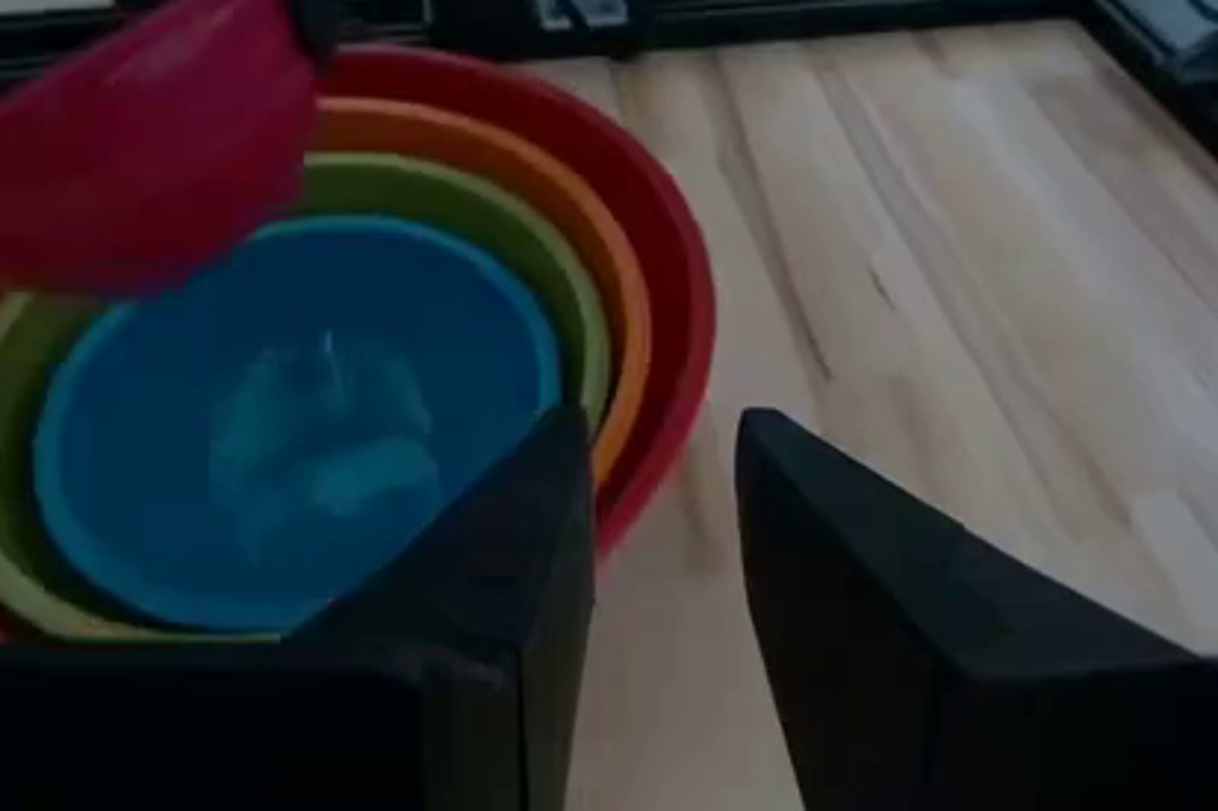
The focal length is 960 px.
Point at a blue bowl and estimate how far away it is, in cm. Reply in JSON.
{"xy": [284, 402], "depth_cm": 32.1}
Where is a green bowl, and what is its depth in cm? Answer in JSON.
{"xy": [358, 181], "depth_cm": 34.6}
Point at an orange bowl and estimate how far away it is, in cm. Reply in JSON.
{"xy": [417, 131], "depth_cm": 34.8}
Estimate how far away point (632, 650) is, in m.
0.301
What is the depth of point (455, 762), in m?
0.043
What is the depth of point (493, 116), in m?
0.352
